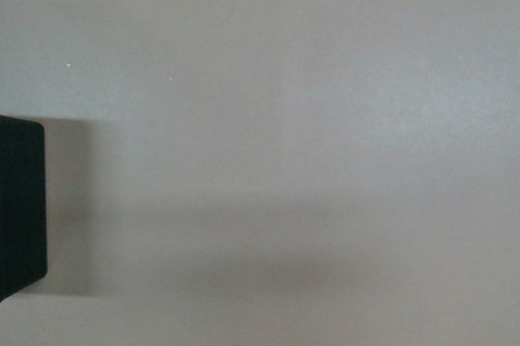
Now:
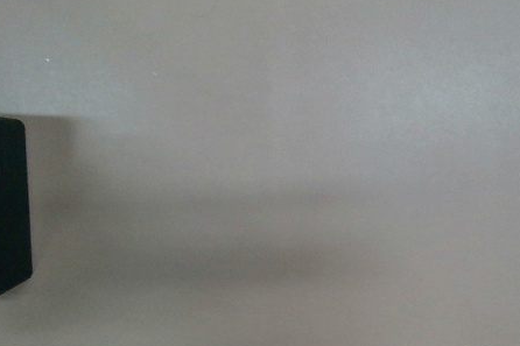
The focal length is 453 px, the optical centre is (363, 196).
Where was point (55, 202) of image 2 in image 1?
[70, 203]
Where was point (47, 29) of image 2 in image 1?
[68, 36]
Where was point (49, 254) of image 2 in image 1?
[63, 254]
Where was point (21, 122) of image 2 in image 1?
[41, 125]
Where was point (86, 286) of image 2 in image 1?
[99, 285]
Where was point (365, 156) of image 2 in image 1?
[373, 162]
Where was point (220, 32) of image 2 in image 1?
[235, 40]
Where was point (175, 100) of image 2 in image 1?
[189, 105]
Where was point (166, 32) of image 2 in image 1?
[182, 39]
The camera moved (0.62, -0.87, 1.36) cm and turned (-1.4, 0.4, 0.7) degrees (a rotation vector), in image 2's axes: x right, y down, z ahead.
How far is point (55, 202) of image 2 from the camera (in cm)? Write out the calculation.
Same point in image 1: (70, 203)
Lens distortion: small
Without the rotation = (70, 203) rotated by (1.4, -0.4, -0.7) degrees = (66, 196)
Parallax in x = 66 - 55 = 11 px
Pixels from centre = 66 - 363 = -297 px
Depth = (focal length * move right - pixels from centre * move ahead) / parallax = (453 * 0.62 - (-297) * 1.36) / 11 = (280.86 - (-403.92)) / 11 = 684.78 / 11 = 62.3 cm
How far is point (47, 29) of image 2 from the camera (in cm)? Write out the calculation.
Same point in image 1: (68, 36)
Lens distortion: small
Without the rotation = (68, 36) rotated by (1.4, -0.4, -0.7) degrees = (59, 26)
Parallax in x = 59 - 47 = 12 px
Pixels from centre = 59 - 363 = -304 px
Depth = (focal length * move right - pixels from centre * move ahead) / parallax = (453 * 0.62 - (-304) * 1.36) / 12 = (280.86 - (-413.44)) / 12 = 694.3 / 12 = 57.9 cm
